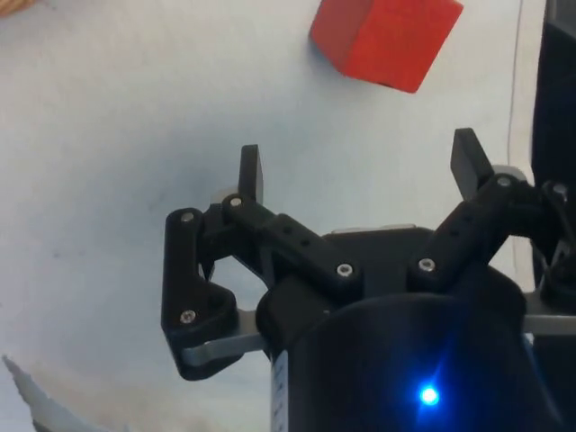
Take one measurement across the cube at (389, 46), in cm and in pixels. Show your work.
Actual size ≈ 6.4 cm
Opposite edges: (317, 46), (441, 46)
Size in pixels = 441 − 317 = 124 px
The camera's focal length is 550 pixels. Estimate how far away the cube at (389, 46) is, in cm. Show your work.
Distance from the camera = focal length × actual size / size in pixels = 550 × 6.4 / 124 = 28.4 cm
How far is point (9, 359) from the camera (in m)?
0.40
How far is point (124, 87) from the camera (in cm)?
29.5
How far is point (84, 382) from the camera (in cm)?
43.6
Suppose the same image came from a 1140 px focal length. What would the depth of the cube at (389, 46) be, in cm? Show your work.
Distance from the camera = focal length × actual size / size in pixels = 1140 × 6.4 / 124 = 58.8 cm
